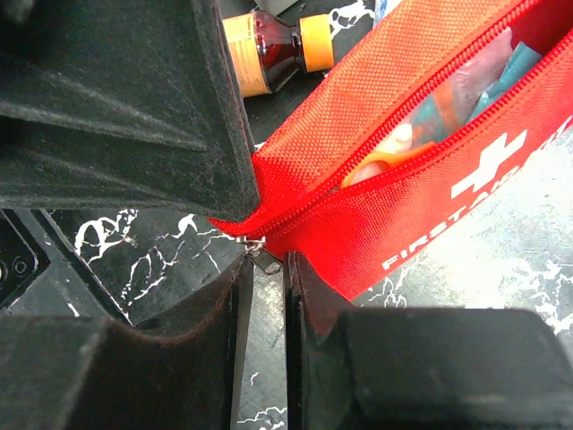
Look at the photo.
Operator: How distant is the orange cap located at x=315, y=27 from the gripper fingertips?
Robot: 12.9 cm.
